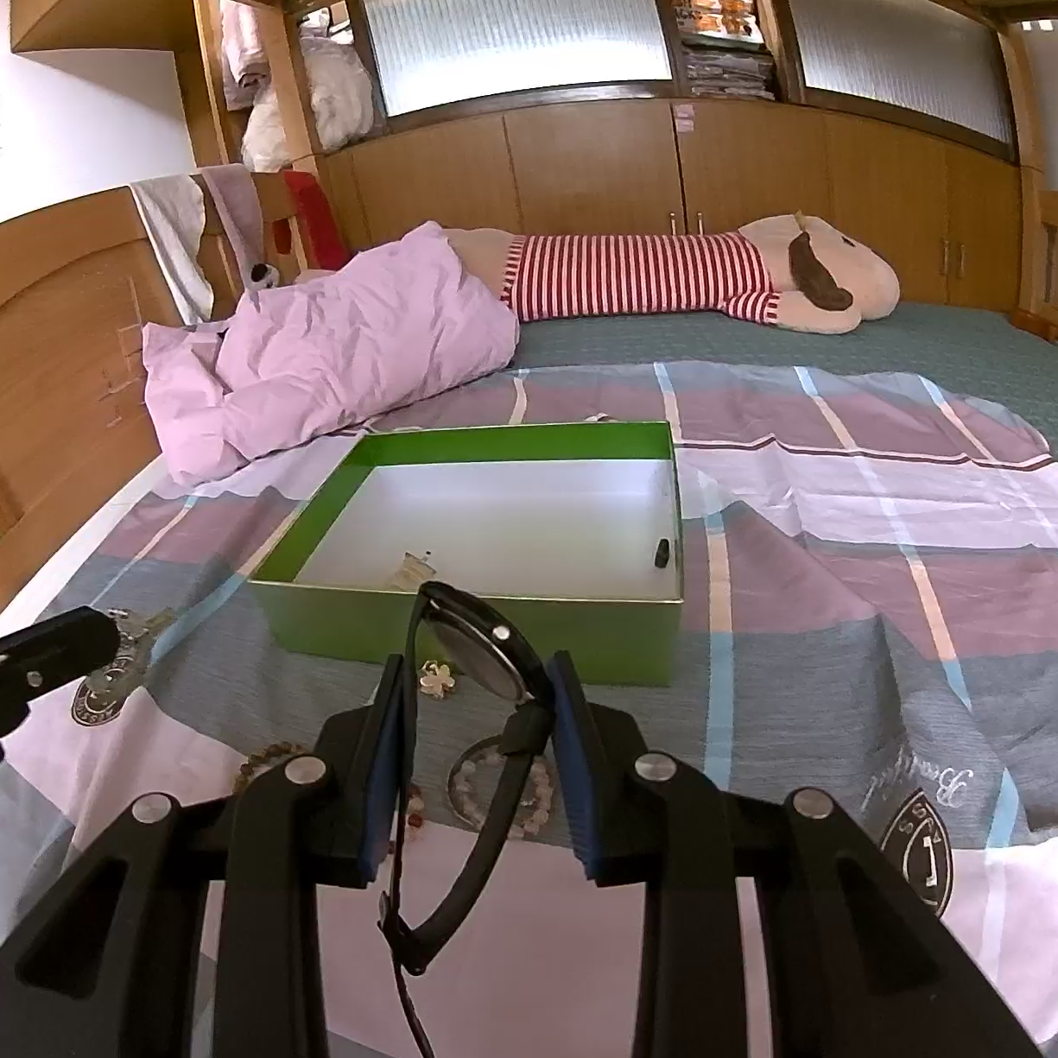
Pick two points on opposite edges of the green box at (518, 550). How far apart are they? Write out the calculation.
Real size ≈ 30.2 cm
Endpoints: (273, 547), (682, 553)
Size in pixels = √((682 - 273)² + (553 - 547)²) = 409 px
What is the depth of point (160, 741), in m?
0.312
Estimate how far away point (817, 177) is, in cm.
83.1
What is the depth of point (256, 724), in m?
0.319
